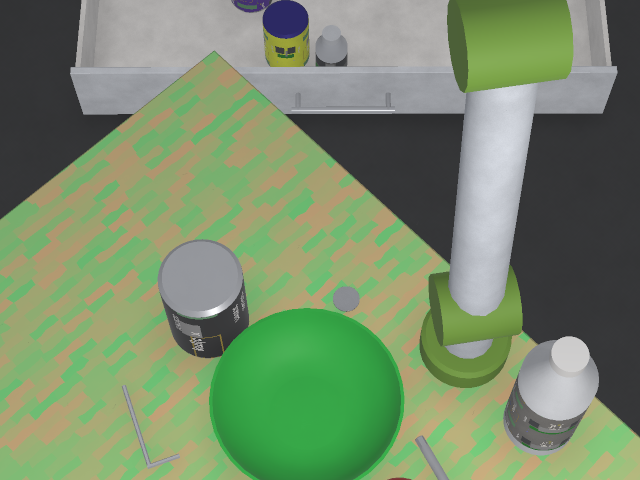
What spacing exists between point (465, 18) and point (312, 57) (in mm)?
1393

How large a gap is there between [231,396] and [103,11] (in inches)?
47.95

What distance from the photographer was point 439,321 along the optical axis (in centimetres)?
112.5

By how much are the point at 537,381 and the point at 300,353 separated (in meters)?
0.24

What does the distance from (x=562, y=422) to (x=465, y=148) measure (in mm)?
285

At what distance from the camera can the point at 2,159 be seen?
7.060 feet

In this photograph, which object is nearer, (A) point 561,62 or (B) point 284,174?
(A) point 561,62

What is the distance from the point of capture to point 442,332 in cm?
111.7

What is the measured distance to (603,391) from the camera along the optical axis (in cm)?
197.8

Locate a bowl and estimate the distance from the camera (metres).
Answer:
(306, 398), 1.210 metres

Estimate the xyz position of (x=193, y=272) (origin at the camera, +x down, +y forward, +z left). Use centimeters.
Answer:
(2.8, 114.8, 11.0)

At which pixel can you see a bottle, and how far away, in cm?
[550, 395], 107.2 cm

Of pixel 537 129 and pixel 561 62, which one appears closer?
pixel 561 62

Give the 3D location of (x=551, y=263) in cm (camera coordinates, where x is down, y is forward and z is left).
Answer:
(3.7, 206.8, -36.1)

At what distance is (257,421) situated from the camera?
1201mm

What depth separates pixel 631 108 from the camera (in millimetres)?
2186

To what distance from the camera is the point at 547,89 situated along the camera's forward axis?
2097mm

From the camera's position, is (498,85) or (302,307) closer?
(498,85)

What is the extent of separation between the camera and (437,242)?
208.4cm
